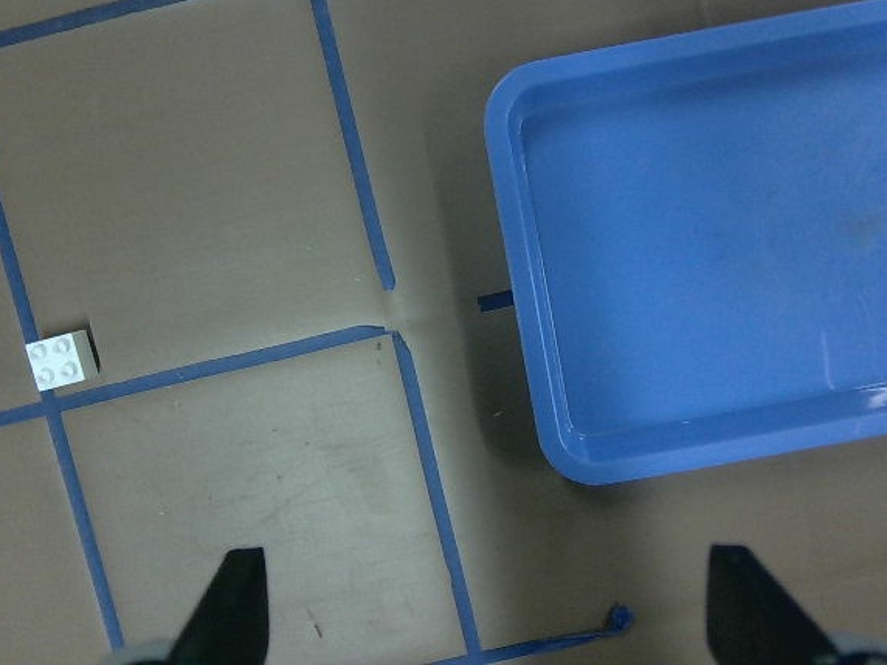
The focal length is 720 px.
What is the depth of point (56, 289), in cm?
48.1
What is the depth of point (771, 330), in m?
0.475
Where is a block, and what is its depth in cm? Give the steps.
Location: (61, 361)
Opposite edges: (31, 369), (92, 352)
Size in pixels = √((92 - 31)² + (369 - 352)²) = 63 px
True size ≈ 4.4 cm
Depth = focal length · true size / size in pixels = 720 · 4.4 / 63 = 50.3 cm
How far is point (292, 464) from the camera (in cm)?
48.8
